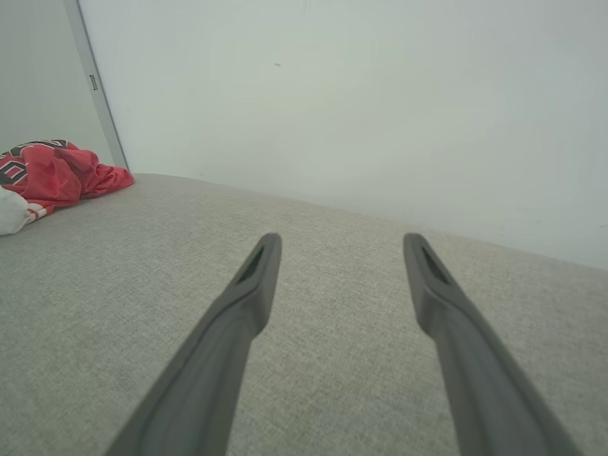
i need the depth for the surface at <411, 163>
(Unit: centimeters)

about 44.9 cm

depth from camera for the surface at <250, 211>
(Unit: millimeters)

about 365 mm

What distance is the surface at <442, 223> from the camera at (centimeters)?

about 45.7 cm

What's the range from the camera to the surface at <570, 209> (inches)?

about 13.7 in

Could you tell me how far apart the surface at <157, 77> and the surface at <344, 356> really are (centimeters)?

about 78.2 cm

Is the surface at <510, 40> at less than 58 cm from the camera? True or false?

true

